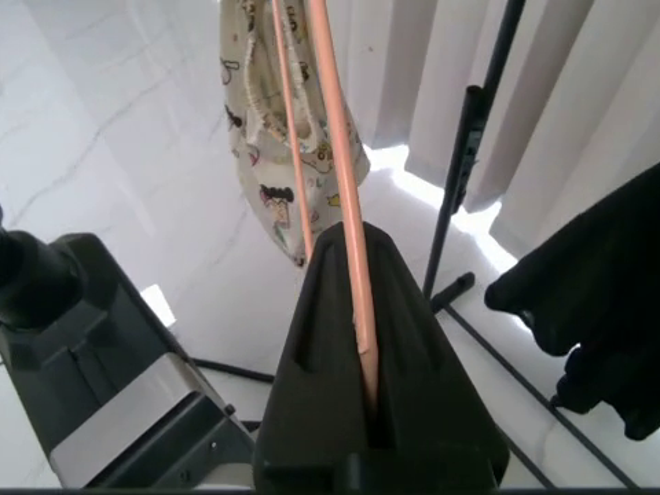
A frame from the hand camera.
- spatial distance the surface at (4, 440) to the surface at (655, 68): 1.622 metres
- viewer distance to the surface at (655, 68): 0.787 metres
- range to the surface at (68, 332): 0.434 metres
- sensor-to-surface at (415, 127) distance: 1.385 metres
- the surface at (76, 426) depth from viewpoint: 0.392 metres
- spatial distance the surface at (596, 76) to the surface at (415, 127): 0.561 metres
